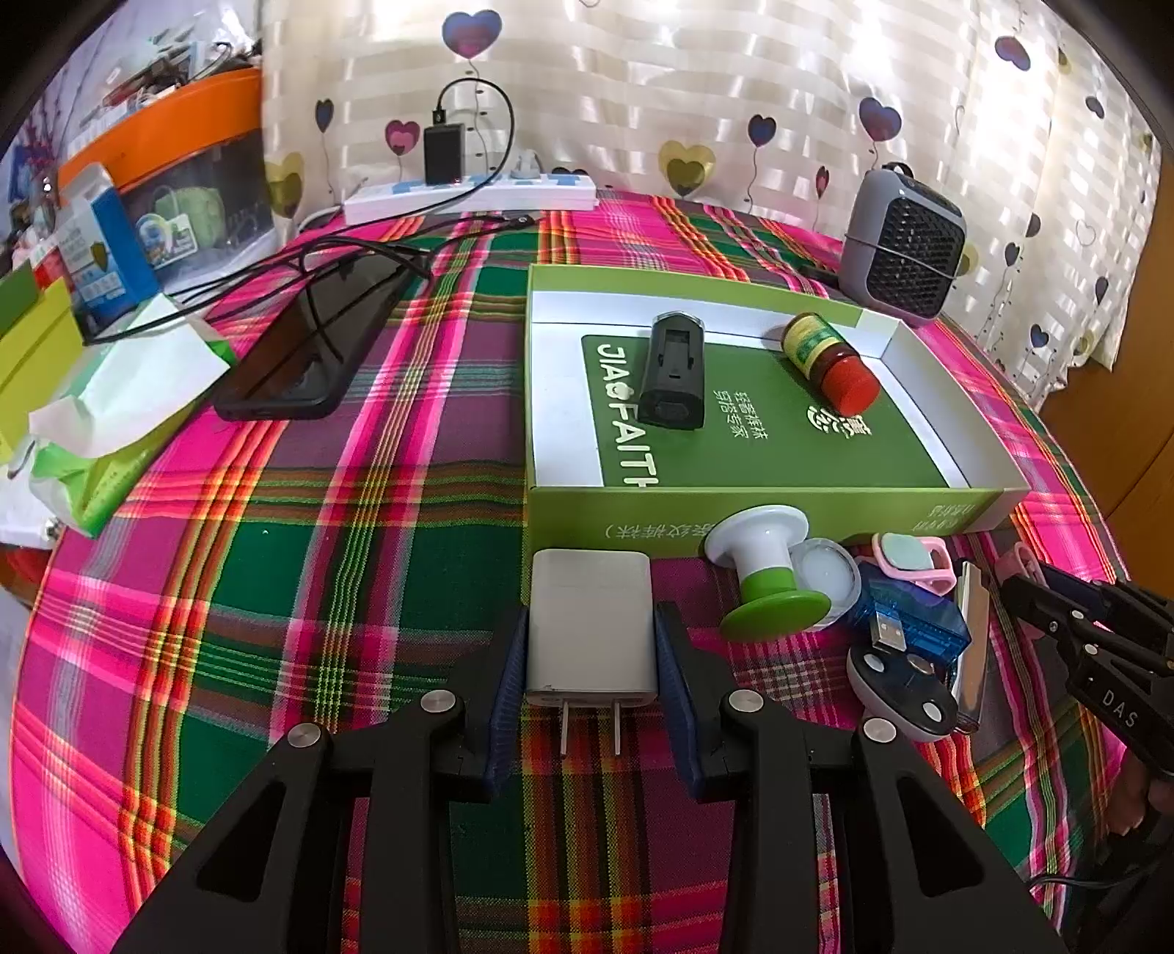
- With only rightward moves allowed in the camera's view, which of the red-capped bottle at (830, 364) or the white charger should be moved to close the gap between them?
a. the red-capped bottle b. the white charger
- b
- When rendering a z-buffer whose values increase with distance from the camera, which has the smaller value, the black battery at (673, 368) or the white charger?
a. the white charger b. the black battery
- a
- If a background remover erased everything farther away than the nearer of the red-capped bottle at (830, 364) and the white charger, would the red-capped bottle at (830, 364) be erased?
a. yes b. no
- a
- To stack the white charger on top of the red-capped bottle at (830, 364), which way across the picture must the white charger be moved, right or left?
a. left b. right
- b
